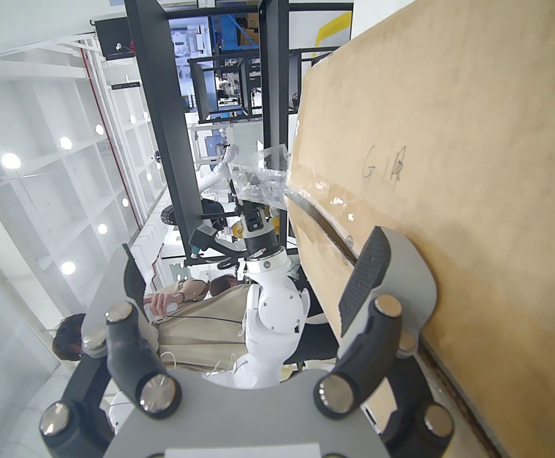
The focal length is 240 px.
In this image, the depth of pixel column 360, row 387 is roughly 6 centimeters.
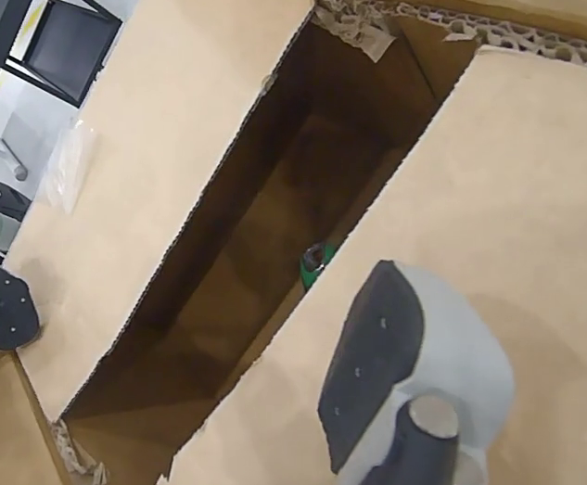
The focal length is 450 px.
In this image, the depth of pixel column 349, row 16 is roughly 17 centimeters.
